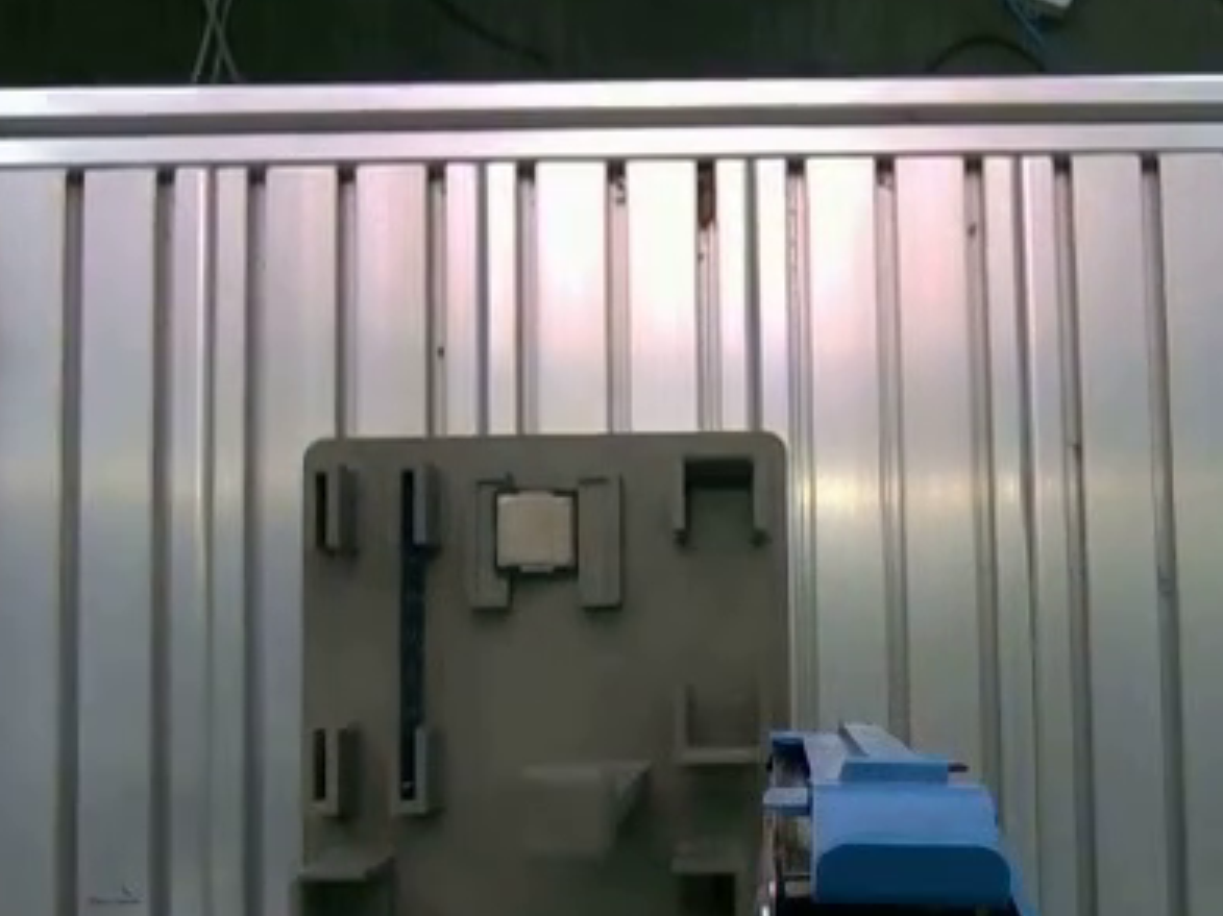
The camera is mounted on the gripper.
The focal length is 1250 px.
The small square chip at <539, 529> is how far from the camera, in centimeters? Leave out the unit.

52.6

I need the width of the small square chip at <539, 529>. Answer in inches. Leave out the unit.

1.3

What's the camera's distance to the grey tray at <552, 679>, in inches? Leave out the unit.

20.9

